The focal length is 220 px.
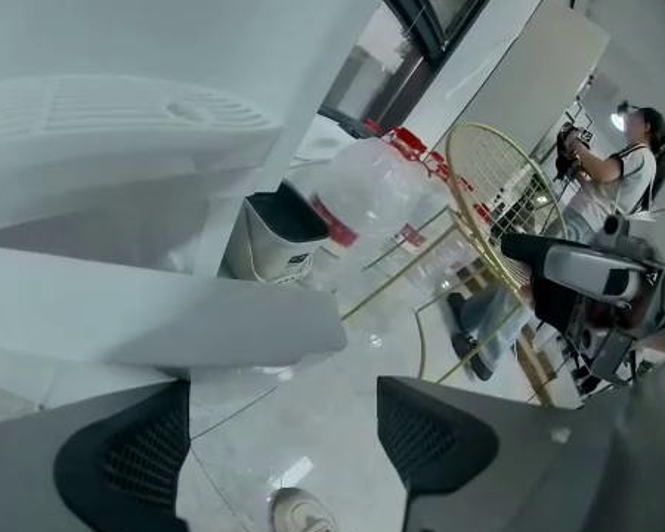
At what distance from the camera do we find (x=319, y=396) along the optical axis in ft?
1.63

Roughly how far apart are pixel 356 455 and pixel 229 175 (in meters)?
0.62

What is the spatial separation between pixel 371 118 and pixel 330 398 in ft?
5.21

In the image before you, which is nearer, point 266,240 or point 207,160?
point 207,160

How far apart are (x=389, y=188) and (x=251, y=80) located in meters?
0.45

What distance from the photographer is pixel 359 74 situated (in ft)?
3.50

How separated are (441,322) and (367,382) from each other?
2.210 feet

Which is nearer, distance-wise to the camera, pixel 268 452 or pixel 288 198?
pixel 268 452

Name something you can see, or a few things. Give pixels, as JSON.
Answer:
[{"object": "door", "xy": [117, 322]}]

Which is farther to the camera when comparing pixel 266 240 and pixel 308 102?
pixel 266 240

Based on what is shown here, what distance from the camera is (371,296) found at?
572 millimetres

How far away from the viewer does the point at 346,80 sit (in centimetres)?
106.6

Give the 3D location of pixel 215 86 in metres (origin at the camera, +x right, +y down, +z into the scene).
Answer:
(-0.063, -0.108, 0.099)

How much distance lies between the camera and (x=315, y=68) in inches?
4.48

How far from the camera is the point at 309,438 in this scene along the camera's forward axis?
0.42 m

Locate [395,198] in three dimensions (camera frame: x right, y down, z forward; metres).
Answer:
(0.151, -0.158, 0.525)

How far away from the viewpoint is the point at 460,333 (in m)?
1.11

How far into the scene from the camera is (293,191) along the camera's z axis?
0.62 m
